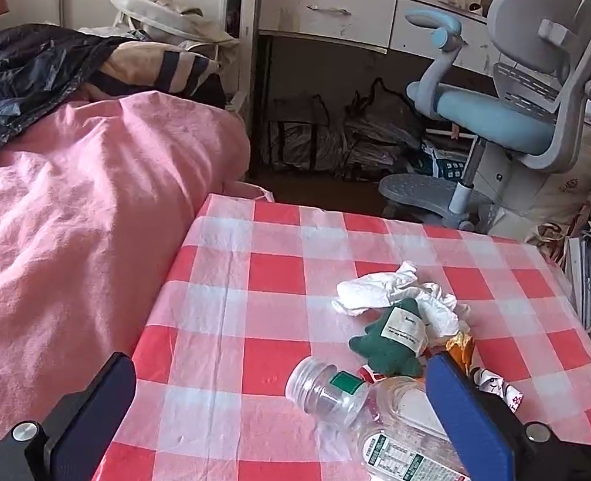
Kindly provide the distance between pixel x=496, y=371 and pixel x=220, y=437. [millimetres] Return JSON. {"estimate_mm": 258}
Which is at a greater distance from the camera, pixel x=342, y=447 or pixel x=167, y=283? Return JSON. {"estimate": "pixel x=167, y=283"}
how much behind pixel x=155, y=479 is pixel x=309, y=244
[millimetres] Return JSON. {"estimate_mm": 223}
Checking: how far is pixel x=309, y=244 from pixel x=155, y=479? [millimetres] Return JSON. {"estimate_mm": 288}
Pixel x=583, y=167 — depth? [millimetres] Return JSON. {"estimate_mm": 758}
